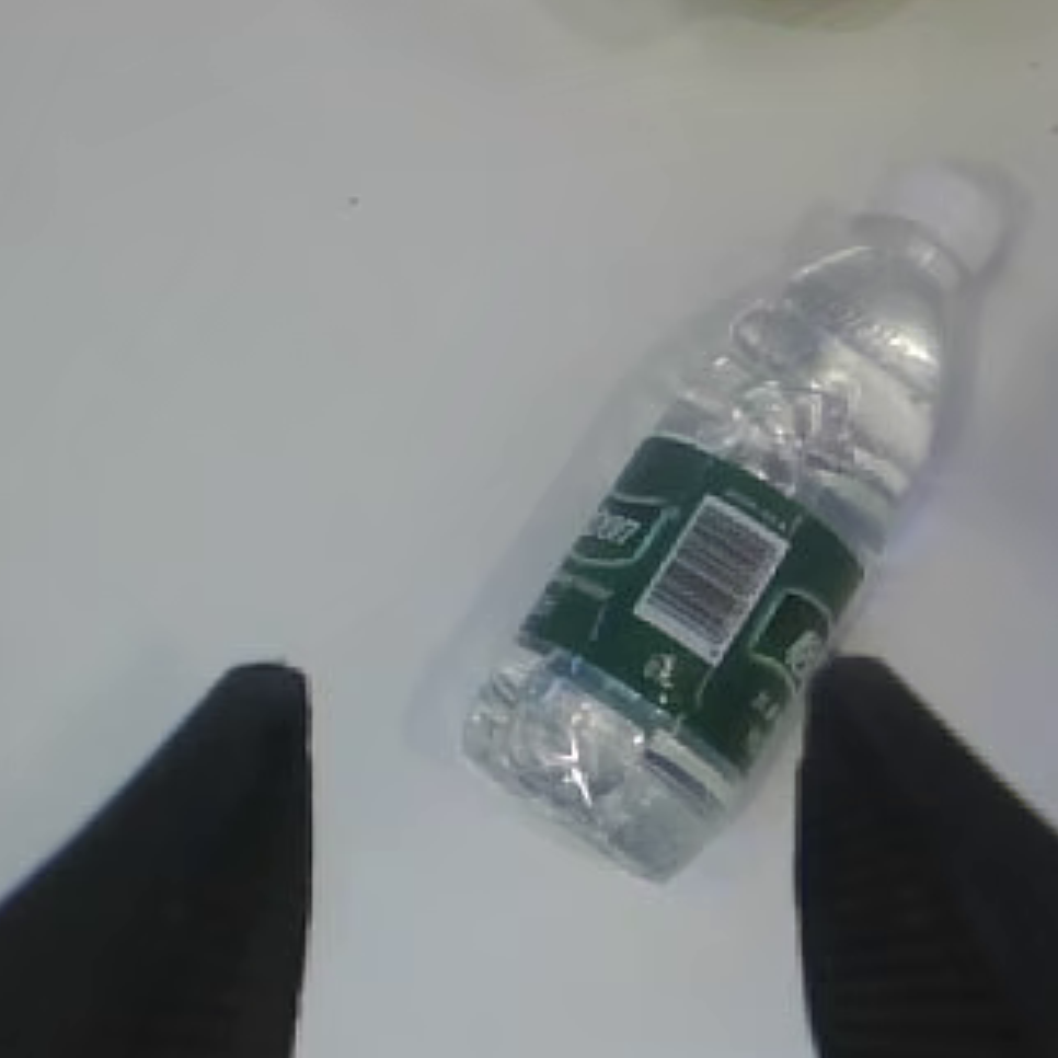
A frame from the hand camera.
how far is it the white cap located at x=947, y=198 to the bottle located at x=632, y=708

Around 5.7 inches, point to point.

What gripper opening do I need for the bottle?

The bottle: about 2.3 inches.

I'm curious how long the bottle is.

That's around 7.1 inches.

